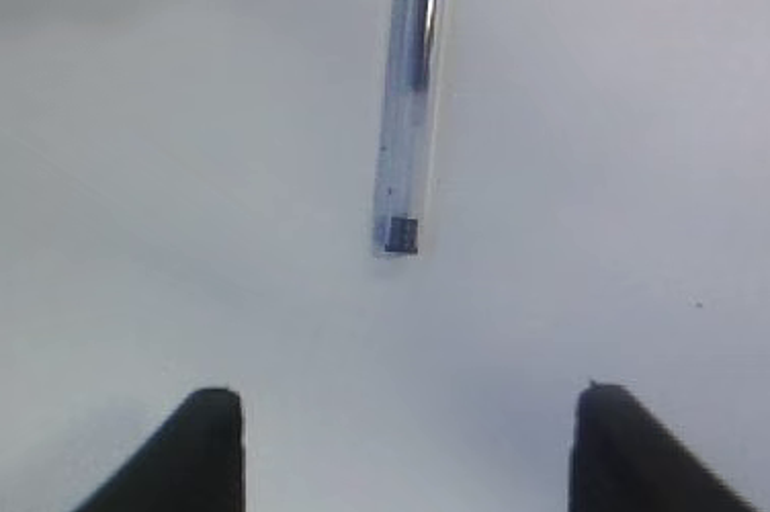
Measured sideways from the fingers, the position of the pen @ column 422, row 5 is 0.004 m to the right.
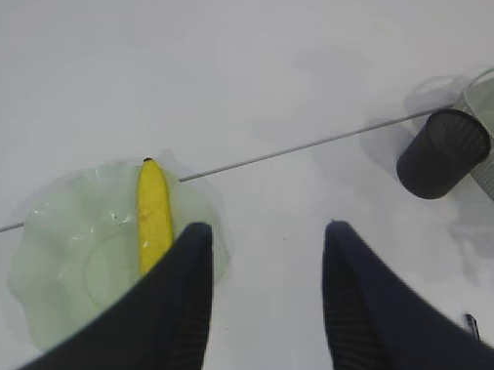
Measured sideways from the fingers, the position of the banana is 0.126 m to the left.
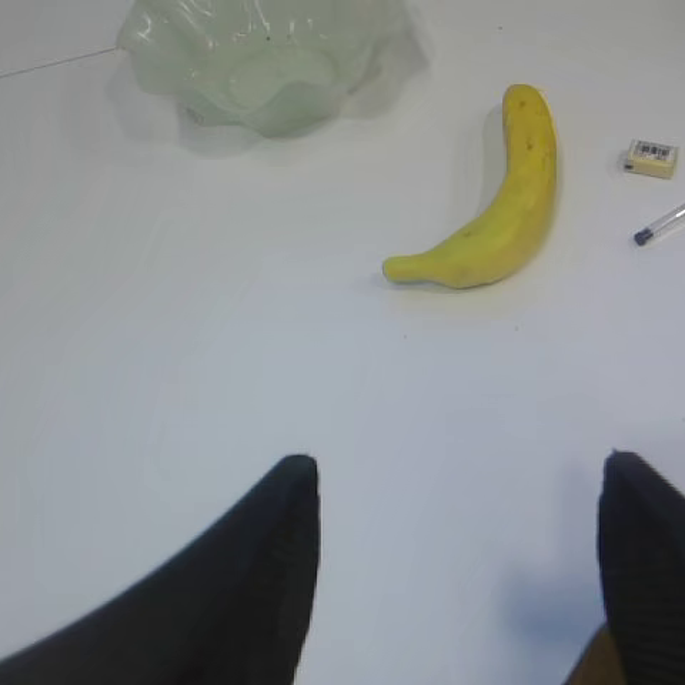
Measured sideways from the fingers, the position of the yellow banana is 0.029 m to the right.
